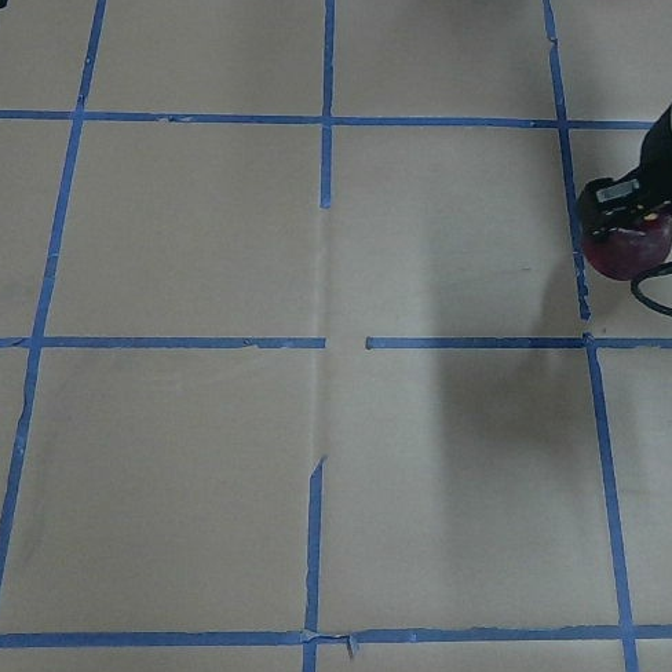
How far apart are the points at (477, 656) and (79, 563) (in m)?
0.318
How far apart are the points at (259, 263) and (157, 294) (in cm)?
9.5
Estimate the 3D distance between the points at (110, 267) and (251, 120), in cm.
20.1
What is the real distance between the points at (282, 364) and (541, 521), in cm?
25.5
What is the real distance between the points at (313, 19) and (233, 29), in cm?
8.6
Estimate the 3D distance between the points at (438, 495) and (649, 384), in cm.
21.0
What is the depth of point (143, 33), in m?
1.016
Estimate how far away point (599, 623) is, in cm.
74.6
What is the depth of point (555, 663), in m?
0.734
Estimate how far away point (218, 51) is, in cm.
100.7
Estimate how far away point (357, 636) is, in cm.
73.5
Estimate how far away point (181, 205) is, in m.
0.916
